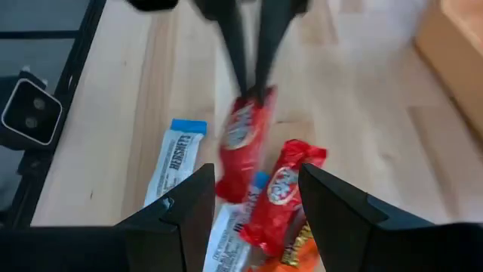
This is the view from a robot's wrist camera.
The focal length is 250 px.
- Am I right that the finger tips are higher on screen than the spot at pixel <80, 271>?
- Yes.
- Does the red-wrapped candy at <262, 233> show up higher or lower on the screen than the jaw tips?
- Lower.
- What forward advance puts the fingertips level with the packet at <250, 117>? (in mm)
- Roughly 36 mm.
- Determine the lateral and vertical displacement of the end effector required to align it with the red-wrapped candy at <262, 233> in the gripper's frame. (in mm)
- Right: 4 mm / down: 62 mm.
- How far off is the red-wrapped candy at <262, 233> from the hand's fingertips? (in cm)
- Roughly 7.1 cm.
